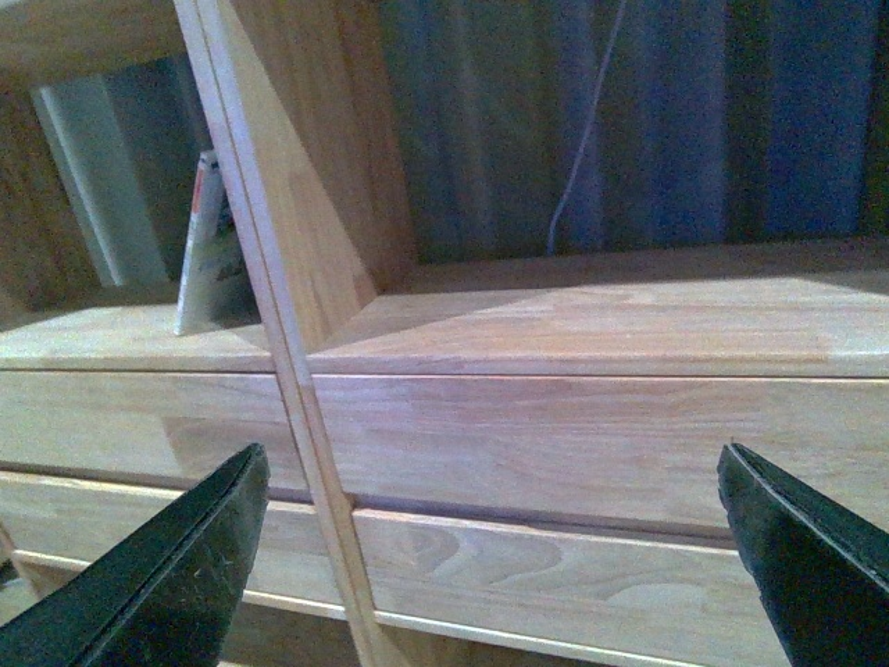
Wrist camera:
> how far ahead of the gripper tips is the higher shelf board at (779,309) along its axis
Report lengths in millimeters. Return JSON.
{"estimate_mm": 311}
